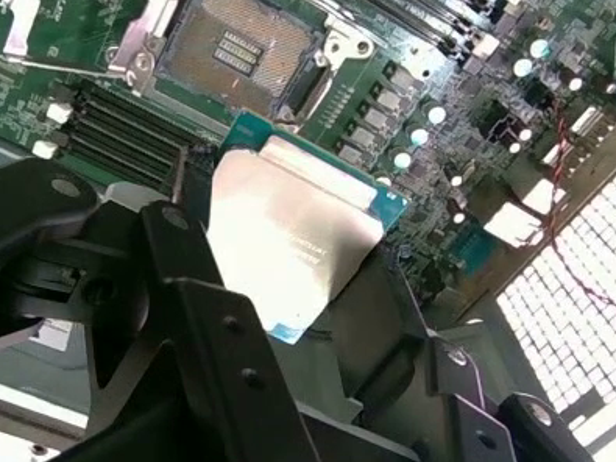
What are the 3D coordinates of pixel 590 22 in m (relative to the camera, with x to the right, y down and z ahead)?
(0.122, -0.090, 0.288)

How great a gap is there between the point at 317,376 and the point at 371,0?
171 millimetres

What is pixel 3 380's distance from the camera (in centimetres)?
17.5

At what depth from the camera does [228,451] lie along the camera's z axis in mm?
67

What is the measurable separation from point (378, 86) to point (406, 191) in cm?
5.9

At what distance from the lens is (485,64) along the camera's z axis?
29.3cm

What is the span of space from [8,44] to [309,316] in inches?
6.00

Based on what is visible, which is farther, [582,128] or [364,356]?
[582,128]

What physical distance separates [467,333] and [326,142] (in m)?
0.114

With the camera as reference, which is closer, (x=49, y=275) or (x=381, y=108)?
(x=49, y=275)

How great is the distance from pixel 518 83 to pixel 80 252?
0.818ft

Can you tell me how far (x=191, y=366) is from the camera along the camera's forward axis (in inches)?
3.16

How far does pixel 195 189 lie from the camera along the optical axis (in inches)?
5.25

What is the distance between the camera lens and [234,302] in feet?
0.310

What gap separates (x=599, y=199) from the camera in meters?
0.289

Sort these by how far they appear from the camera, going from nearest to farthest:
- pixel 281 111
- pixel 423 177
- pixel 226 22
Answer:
pixel 226 22
pixel 281 111
pixel 423 177

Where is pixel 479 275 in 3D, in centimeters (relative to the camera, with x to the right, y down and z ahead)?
(8.8, 2.3, 33.2)

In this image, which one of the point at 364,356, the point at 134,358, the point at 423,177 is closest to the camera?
the point at 134,358

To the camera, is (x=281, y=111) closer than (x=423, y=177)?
Yes

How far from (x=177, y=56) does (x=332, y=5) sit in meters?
0.071

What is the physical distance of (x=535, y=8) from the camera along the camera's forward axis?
28.1 centimetres

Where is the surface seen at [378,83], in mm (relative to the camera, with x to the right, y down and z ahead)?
(31, -67, 292)

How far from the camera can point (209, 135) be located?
0.297 metres
